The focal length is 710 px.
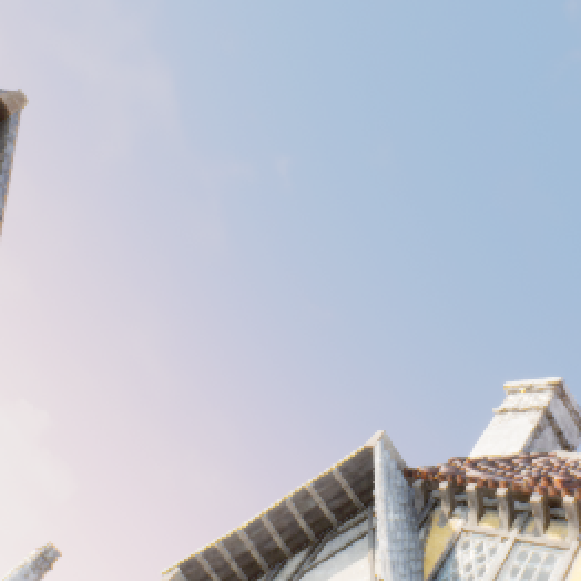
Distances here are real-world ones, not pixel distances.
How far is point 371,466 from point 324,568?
5.13 ft

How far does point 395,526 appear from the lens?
971cm

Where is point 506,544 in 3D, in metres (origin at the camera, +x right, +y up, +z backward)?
(2.84, -3.20, -9.43)

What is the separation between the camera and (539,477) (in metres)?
9.55

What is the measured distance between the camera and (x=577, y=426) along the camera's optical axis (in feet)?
48.6

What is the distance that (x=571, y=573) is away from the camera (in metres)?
8.58

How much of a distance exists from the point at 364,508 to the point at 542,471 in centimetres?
285

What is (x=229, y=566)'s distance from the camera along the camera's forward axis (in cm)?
1161

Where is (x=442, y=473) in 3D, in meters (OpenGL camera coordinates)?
(2.28, -2.60, -10.65)

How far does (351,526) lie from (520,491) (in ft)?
9.16

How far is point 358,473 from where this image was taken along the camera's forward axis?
11351 mm

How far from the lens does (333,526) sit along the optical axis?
11.5 meters

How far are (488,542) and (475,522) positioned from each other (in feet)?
1.32

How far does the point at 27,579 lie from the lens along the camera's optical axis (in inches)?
826

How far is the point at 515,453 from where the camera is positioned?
13.3m

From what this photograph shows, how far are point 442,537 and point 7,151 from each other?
26.7 ft

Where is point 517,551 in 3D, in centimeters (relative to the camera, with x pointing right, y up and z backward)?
(294, -323, -929)

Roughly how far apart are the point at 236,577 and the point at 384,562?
12.1 ft
